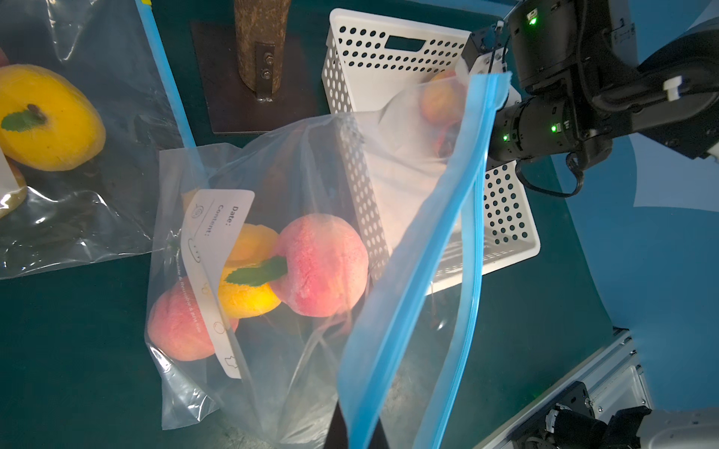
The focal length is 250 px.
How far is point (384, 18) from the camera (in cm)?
31.9
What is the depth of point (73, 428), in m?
0.221
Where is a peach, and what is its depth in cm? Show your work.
Pixel: (178, 334)
Endpoints: (163, 293), (188, 360)
Size in pixels = √((188 - 163)² + (360 - 293)²) = 72 px
Actual size ≈ 5.8 cm
Distance = focal length · actual size / size in pixels = 250 · 5.8 / 72 = 20.1 cm
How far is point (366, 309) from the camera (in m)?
0.085
